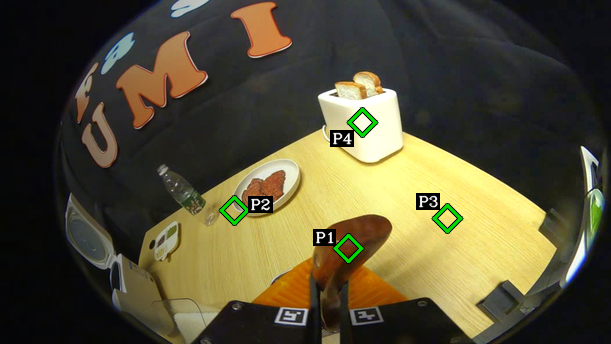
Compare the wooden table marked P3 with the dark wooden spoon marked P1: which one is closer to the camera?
The dark wooden spoon.
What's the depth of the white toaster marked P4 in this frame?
32.8 cm.
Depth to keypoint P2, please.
47.2 cm.
